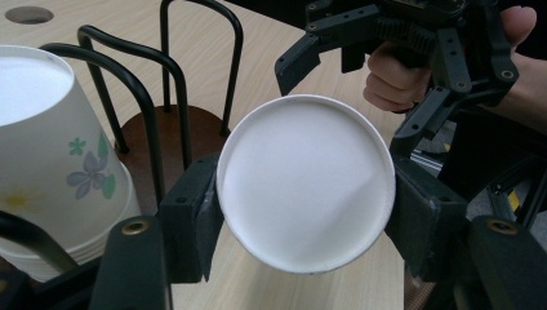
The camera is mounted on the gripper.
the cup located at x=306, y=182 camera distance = 3.3 in
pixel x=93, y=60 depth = 5.3 in
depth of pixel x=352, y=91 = 15.9 in
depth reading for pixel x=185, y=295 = 7.6 in
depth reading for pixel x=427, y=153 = 53.6 in
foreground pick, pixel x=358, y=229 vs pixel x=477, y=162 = pixel x=358, y=229
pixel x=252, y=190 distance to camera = 3.3 in
